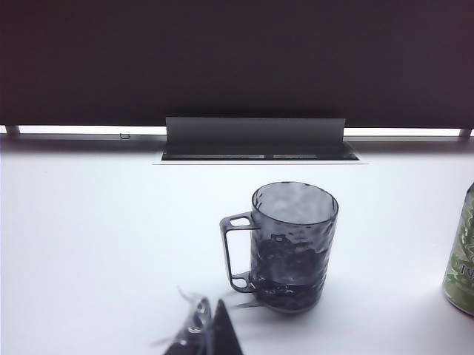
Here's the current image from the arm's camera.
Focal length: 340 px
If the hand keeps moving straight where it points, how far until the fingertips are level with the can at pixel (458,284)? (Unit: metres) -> 0.162 m
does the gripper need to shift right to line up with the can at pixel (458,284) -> yes
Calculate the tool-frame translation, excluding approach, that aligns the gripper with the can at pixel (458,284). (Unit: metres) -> right: 0.206 m, down: 0.157 m
